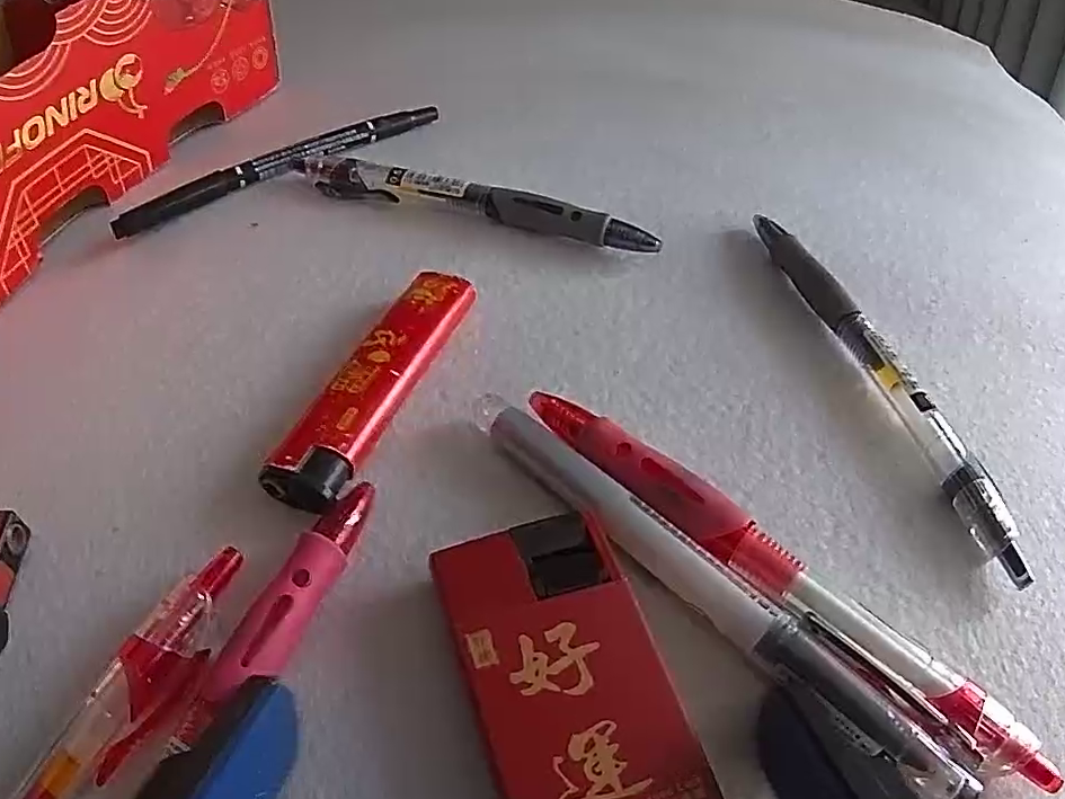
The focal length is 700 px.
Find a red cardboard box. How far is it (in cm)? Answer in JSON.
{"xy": [610, 791], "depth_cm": 10.2}
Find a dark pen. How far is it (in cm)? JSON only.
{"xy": [372, 130], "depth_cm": 24.5}
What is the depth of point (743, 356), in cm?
17.5
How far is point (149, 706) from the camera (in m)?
0.114
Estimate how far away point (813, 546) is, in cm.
14.1
